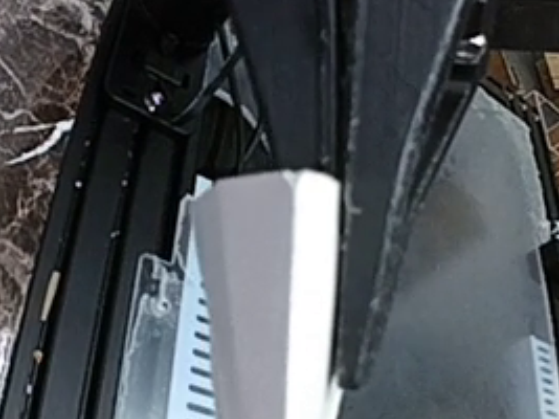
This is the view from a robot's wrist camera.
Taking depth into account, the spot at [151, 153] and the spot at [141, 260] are 8 cm apart.
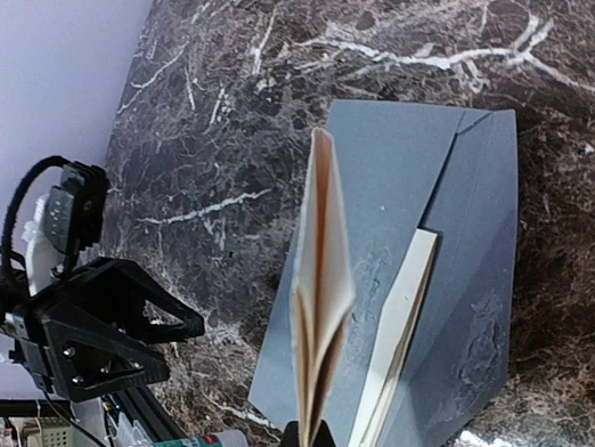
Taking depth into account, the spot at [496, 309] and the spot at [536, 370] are 3 cm apart.
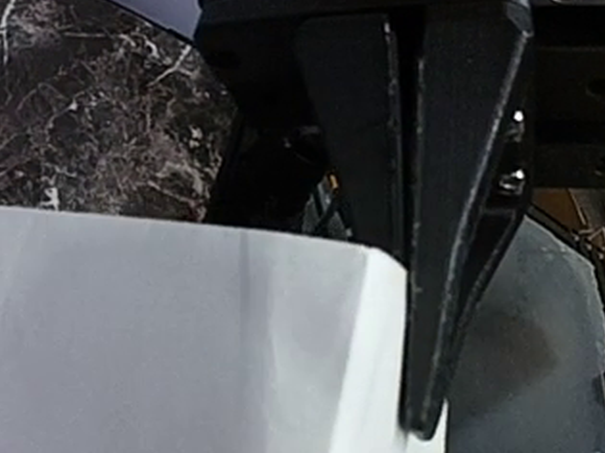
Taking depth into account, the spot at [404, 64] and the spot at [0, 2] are 50 cm apart.
